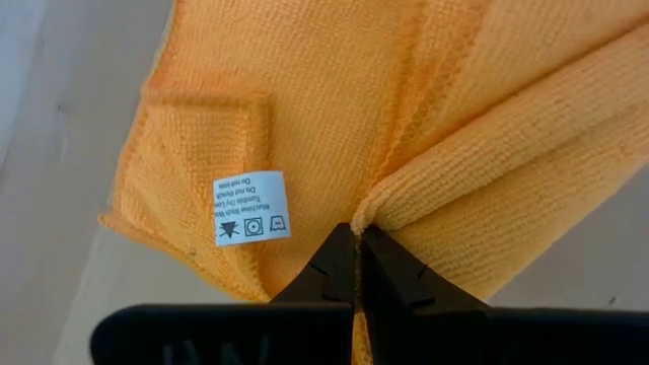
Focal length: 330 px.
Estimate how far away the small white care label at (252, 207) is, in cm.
11.3
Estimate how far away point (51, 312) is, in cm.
13.6
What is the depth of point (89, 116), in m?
0.122
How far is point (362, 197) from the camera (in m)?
0.106
